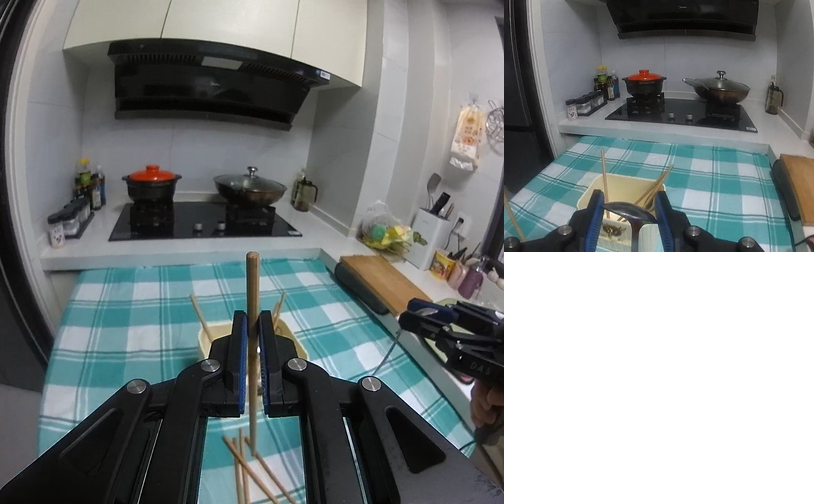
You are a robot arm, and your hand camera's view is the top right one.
Prompt: How far apart, point to point, are the metal spoon @ (635, 217) and the holder @ (626, 187)?
Response: Somewhere around 31.3 centimeters.

Prompt: quick q: the holder @ (626, 187) farther from cam than the metal spoon @ (635, 217)?
Response: yes

Prompt: Checking: how far is the teal checked cloth @ (717, 178) from my camera right now?
Response: It's roughly 57.5 centimeters from the lens.

Prompt: Camera-to-spot at pixel (535, 248) range?
Response: 5.3 centimeters from the camera.

